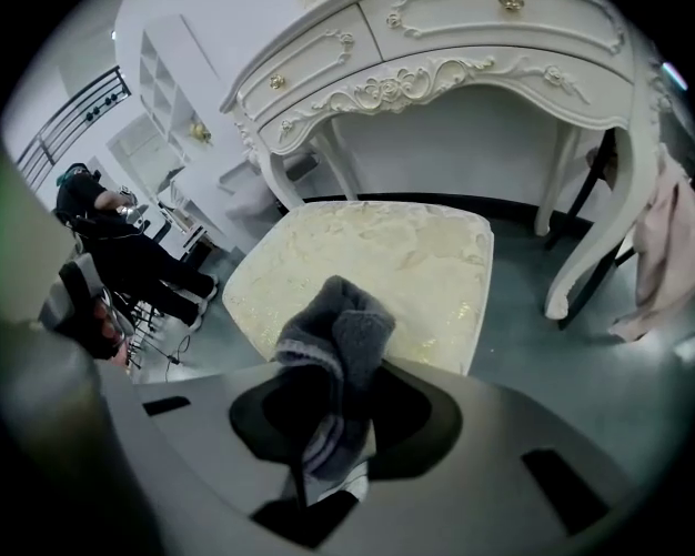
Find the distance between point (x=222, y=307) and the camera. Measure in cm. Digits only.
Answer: 109.5
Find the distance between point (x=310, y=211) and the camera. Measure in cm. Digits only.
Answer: 27.0
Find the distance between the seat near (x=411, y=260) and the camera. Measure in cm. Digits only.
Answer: 14.6
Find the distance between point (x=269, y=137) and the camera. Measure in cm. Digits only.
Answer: 35.1
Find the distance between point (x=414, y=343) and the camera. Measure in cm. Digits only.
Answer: 11.2
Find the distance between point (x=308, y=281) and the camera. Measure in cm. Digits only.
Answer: 17.5
